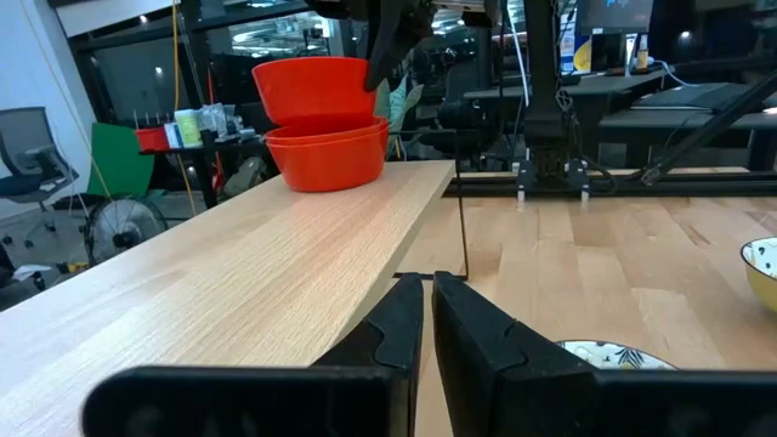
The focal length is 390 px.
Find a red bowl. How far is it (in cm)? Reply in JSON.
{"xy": [311, 86], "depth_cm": 34.8}
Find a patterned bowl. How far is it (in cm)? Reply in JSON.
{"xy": [756, 266], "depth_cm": 37.3}
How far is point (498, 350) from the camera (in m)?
0.064
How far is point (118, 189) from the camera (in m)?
3.100
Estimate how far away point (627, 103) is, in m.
1.011
